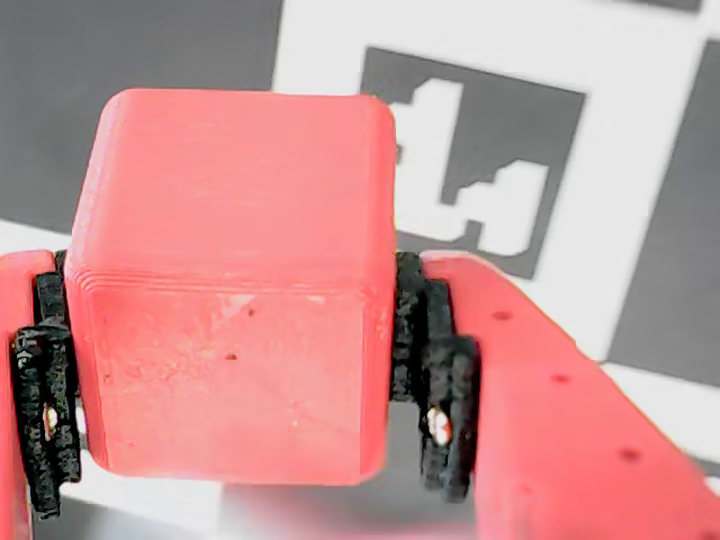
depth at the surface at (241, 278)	8.9 cm.
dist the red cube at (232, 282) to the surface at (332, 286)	1.2 cm.
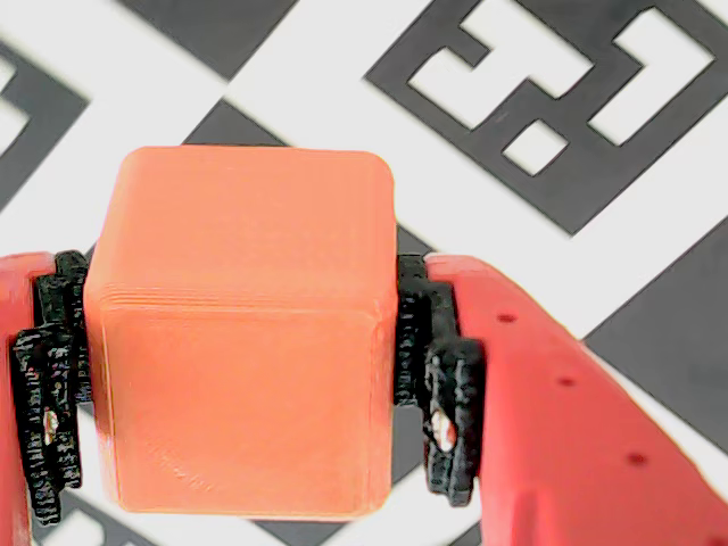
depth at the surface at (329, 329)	9.6 cm.
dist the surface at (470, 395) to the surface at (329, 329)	2.1 cm.
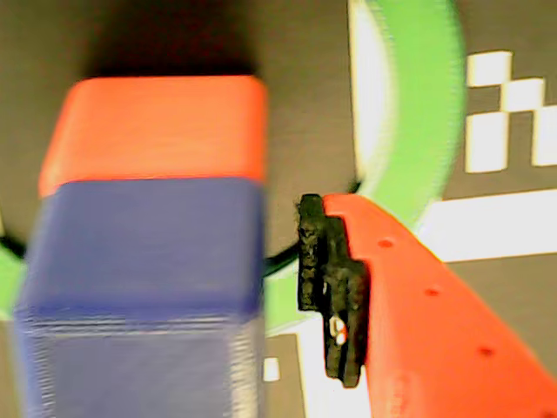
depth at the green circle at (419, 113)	13.3 cm.
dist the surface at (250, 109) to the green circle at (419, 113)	4.1 cm.
